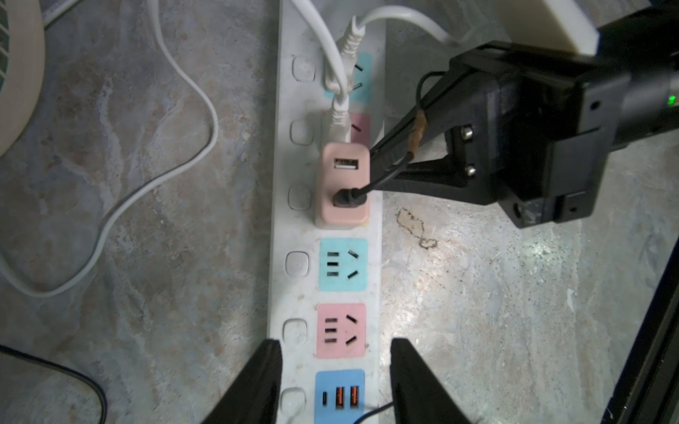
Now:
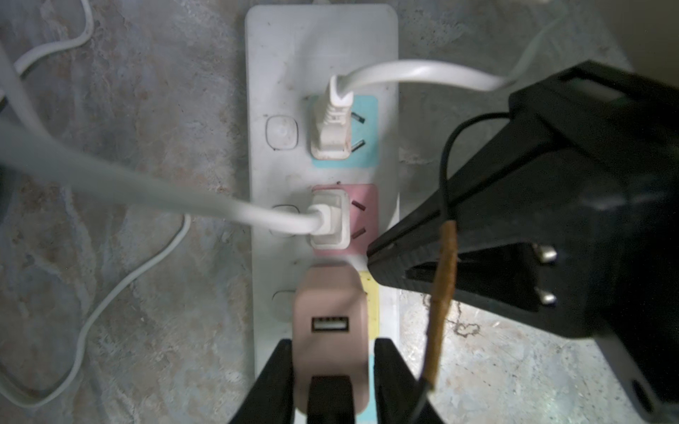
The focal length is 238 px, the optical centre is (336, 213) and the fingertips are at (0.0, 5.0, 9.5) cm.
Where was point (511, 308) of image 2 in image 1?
[452, 188]
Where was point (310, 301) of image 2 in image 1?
[334, 148]
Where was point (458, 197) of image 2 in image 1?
[426, 106]
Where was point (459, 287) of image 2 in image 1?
[422, 180]
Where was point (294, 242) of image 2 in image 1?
[307, 148]
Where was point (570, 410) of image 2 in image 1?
[499, 308]
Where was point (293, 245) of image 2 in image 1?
[306, 151]
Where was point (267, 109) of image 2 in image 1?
[294, 51]
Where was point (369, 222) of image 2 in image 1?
[363, 139]
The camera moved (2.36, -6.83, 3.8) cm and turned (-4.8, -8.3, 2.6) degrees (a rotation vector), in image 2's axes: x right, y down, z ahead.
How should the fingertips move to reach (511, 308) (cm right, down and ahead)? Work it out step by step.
In image 1: (452, 188)
Lens distortion: small
Corrected for the turn = (452, 188) rotated by (4.8, 8.3, -2.6) degrees = (498, 158)
Parallax in y = 158 - 308 = -150 px
Pixels from centre = 158 - 213 = -55 px
Depth = (focal length · move down - pixels from centre · move ahead) / parallax = (238 · (-6.83) - (-55) · 3.8) / (-150) = (-1625.54 - (-209)) / (-150) = -1416.54 / (-150) = 9.4 cm
Right of the camera ≈ 6.9 cm
Down from the camera ≈ 3.6 cm
Offset = (right, down, depth) - fingertips = (6.9, 3.6, 9.4) - (0.0, 5.0, 9.5) = (6.9, -1.4, -0.1) cm
If I closed now, would that point be between the fingertips? no
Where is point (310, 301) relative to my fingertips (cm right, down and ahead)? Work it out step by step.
In image 1: (334, 148)
Lens distortion: small
Corrected for the turn = (334, 148) rotated by (4.8, 8.3, -2.6) degrees = (366, 125)
Parallax in y = 125 - 301 = -176 px
Pixels from centre = 125 - 213 = -88 px
Depth = (focal length · move down - pixels from centre · move ahead) / parallax = (238 · (-6.83) - (-88) · 3.8) / (-176) = (-1625.54 - (-334.4)) / (-176) = -1291.14 / (-176) = 7.3 cm
Right of the camera ≈ -0.8 cm
Down from the camera ≈ 2.5 cm
Offset = (right, down, depth) - fingertips = (-0.8, 2.5, 7.3) - (0.0, 5.0, 9.5) = (-0.8, -2.5, -2.2) cm
If I closed now, would that point be between the fingertips? no
